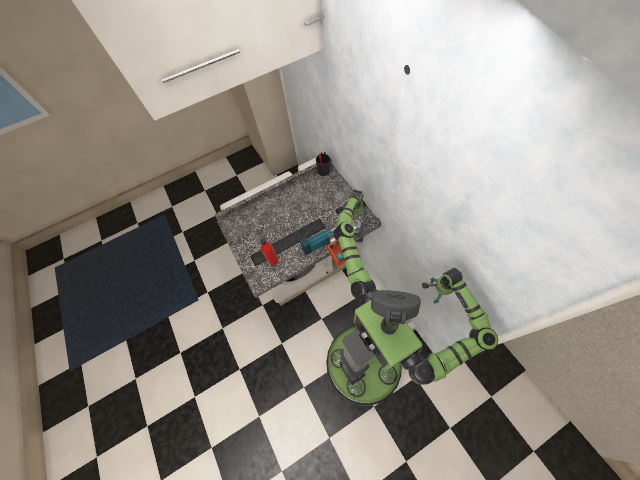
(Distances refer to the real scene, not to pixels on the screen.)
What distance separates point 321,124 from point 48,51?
207.9 centimetres

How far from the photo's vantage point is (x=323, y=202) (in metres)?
2.123

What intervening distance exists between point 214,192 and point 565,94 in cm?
324.7

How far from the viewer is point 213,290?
111.66 inches

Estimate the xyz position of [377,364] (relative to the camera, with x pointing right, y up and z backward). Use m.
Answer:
(0.427, -0.924, -2.204)

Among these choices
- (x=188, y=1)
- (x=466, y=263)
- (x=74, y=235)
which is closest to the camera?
(x=188, y=1)

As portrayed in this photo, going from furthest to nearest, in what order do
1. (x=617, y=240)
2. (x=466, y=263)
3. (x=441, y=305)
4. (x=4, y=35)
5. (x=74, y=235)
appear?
(x=74, y=235), (x=4, y=35), (x=441, y=305), (x=466, y=263), (x=617, y=240)

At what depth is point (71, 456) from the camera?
89.76 inches

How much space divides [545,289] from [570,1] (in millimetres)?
828

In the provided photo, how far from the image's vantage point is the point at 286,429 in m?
2.256

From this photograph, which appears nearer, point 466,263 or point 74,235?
point 466,263

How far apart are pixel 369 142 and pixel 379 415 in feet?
6.492

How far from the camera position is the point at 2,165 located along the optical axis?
2.559 meters

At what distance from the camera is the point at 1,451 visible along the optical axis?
2.077 meters

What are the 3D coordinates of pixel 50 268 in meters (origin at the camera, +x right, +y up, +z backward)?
(-2.798, -0.296, -3.084)

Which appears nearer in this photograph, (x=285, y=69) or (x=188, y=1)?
(x=188, y=1)

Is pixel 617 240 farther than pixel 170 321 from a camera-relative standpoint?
No

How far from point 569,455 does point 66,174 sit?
477.3cm

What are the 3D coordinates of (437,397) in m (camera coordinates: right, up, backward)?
(0.901, -1.208, -2.279)

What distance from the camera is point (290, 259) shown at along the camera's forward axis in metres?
1.932

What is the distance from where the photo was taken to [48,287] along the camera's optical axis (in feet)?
9.783

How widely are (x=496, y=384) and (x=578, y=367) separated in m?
0.641

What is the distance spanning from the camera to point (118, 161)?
3049 mm
